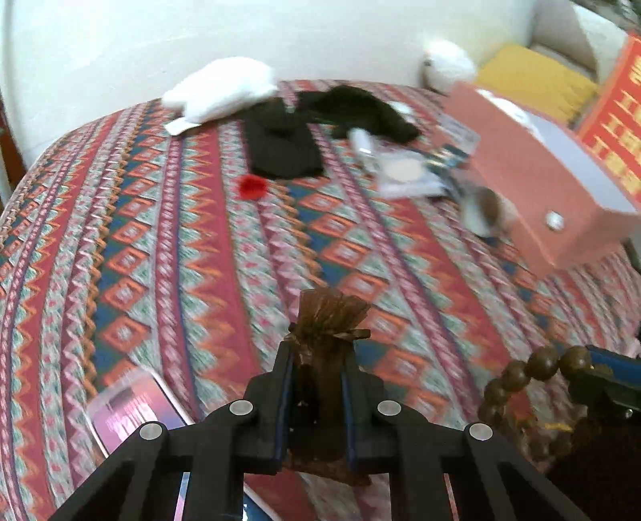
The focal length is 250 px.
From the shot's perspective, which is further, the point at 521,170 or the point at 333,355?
the point at 521,170

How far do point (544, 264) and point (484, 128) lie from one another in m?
0.188

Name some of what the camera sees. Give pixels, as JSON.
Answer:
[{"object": "small brown organza pouch", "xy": [325, 321]}, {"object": "patterned tablecloth", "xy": [160, 249]}]

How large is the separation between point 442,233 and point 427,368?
142 mm

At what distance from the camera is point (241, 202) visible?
245 millimetres

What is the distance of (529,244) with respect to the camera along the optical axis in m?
0.238

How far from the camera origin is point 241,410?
0.235ft

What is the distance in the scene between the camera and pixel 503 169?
25.1 cm

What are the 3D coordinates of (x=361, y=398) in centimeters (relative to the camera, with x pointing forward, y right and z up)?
(8.0, 1.5, -4.1)

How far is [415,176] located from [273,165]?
0.529ft

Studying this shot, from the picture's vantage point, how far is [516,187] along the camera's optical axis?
0.787 feet

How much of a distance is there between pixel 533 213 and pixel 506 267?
73mm

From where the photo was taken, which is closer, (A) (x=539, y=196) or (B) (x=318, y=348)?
(B) (x=318, y=348)

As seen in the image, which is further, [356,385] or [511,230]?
[511,230]

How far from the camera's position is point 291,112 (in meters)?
0.335

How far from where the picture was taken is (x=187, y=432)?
6.4cm

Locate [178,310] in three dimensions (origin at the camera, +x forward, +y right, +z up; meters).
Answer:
(0.178, -0.101, -0.028)

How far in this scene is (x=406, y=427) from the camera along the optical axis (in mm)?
64
